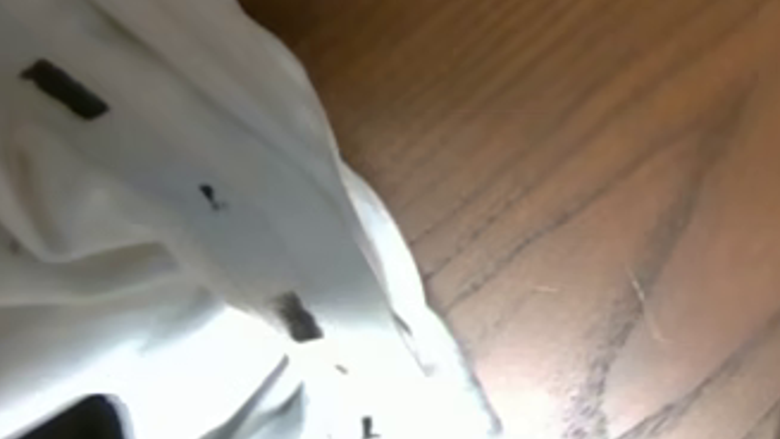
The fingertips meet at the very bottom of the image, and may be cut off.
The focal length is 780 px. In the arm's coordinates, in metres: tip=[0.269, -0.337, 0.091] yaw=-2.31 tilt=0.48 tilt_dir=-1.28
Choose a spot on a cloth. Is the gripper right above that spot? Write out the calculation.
Cloth: at (89, 122)
Spot straight below the gripper: (349, 277)
Gap right in the image ≈ -0.054 m
Gap up in the image ≈ 0.037 m
Image right, in the arm's axes = (cos(yaw), sin(yaw)) = (cos(-2.31), sin(-2.31)) = (-0.674, -0.739)
Image up, in the arm's axes = (-sin(yaw), cos(yaw)) = (0.739, -0.674)
Move = gap right × image right + gap up × image up = -0.054 × (-0.674, -0.739) + 0.037 × (0.739, -0.674) = (0.064, 0.015) m
Goal = tip + move = (0.269, -0.337) + (0.064, 0.015) = (0.333, -0.322) m
Length of the move = √(0.064² + 0.015²) = 0.066 m
Lined up (within 0.02 m)? 0.066 ≥ 0.02, so no
